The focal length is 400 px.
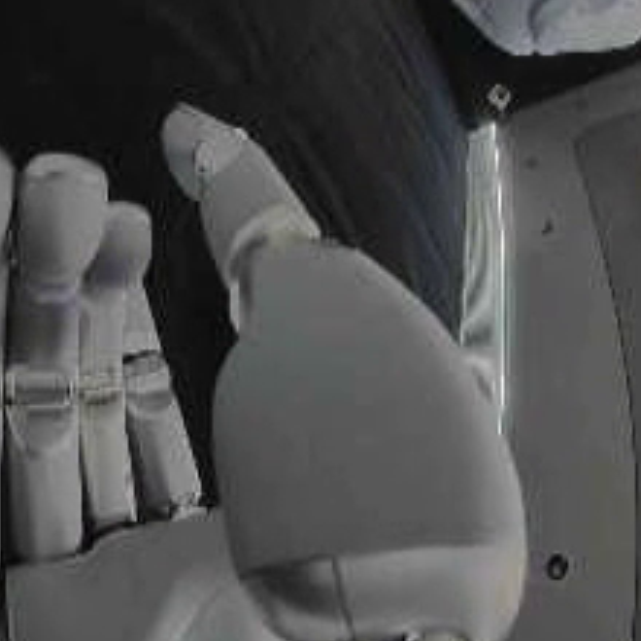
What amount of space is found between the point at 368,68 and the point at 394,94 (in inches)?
8.79

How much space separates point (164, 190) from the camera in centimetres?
57.7

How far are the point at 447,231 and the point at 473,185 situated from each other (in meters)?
0.642

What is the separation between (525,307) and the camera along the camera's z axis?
6.049ft

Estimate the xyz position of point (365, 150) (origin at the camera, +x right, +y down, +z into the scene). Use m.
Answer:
(0.155, -0.422, 1.208)

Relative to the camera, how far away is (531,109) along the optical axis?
7.923ft

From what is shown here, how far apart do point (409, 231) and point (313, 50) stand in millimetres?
697

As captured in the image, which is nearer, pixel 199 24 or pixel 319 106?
pixel 199 24

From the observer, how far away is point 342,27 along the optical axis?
1.125 metres

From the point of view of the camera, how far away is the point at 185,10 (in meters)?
0.609

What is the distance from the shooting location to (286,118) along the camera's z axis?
87.1cm

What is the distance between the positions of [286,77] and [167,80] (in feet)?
1.220

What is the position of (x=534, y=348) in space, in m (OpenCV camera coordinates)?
(0.985, 0.109, 1.718)

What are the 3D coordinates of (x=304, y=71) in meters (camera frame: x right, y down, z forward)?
(-0.020, -0.509, 0.939)

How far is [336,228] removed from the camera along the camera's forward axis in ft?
3.399

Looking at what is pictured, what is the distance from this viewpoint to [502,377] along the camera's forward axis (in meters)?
1.745

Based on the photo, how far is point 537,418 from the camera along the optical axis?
1.568 m

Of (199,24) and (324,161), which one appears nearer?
(199,24)

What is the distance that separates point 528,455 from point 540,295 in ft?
2.060

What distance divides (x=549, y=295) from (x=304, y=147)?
1.443 meters
